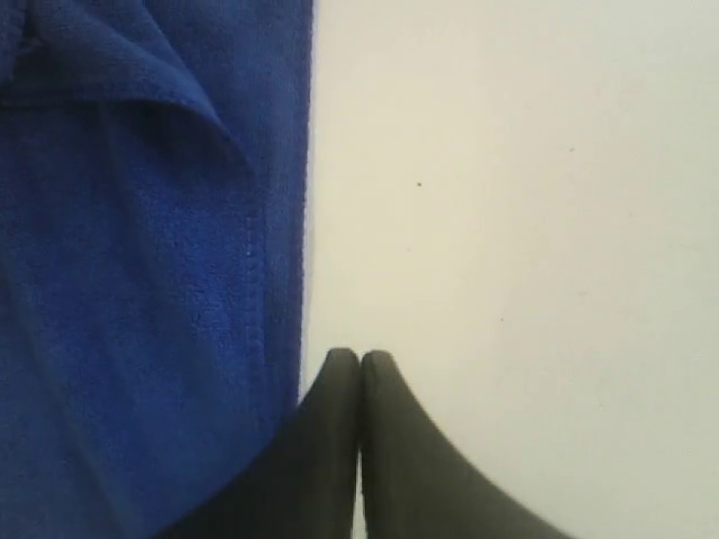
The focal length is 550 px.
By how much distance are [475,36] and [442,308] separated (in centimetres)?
8.9

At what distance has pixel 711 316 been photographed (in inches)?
6.94

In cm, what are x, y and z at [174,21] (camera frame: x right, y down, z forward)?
(-5.6, -6.9, 17.1)

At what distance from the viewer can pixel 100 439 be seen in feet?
0.556

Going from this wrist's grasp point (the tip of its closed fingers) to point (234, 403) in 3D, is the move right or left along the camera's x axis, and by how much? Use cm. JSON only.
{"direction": "left", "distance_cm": 3.7}

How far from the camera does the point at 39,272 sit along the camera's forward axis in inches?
6.85

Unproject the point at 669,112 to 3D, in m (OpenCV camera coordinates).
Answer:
(0.096, -0.042, 0.173)

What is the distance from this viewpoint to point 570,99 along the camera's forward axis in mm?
177

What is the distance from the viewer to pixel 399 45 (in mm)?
182

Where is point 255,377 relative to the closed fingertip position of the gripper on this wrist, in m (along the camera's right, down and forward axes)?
(-0.031, 0.008, 0.050)

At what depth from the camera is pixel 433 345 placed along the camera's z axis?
0.613 ft

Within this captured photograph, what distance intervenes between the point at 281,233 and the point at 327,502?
0.117 meters

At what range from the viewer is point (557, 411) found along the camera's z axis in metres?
0.184

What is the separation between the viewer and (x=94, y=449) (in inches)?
6.68

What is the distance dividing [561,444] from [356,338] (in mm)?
76

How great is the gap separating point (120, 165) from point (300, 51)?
66mm

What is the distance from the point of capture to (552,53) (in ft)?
0.579

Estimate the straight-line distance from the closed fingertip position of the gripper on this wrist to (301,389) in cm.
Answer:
6.8

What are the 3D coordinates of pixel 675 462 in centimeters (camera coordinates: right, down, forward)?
(10.3, 7.0, 18.0)

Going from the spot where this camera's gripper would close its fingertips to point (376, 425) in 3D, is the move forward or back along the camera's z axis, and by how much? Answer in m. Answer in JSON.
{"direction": "back", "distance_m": 0.034}

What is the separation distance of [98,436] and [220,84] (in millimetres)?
113

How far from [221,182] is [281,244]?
0.087 feet
